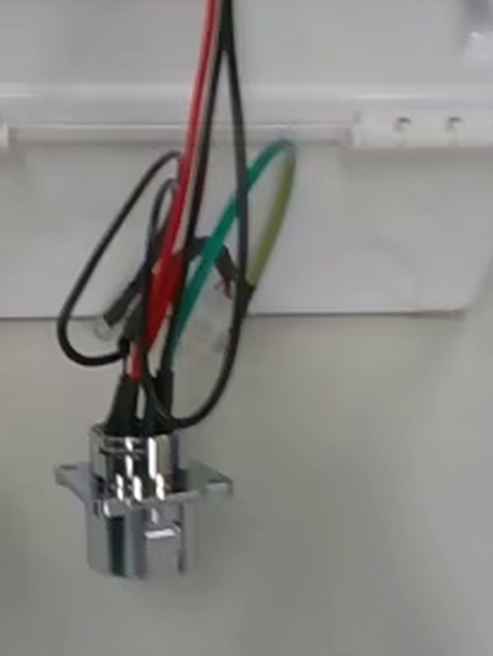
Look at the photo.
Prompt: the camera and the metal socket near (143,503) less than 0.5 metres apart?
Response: yes

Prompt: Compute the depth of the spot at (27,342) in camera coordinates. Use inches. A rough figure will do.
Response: 12

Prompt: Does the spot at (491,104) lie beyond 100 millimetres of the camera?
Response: yes

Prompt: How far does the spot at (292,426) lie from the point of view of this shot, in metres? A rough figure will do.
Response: 0.30

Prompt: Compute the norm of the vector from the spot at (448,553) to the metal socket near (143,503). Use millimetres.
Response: 91

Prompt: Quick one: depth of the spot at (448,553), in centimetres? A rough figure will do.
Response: 27

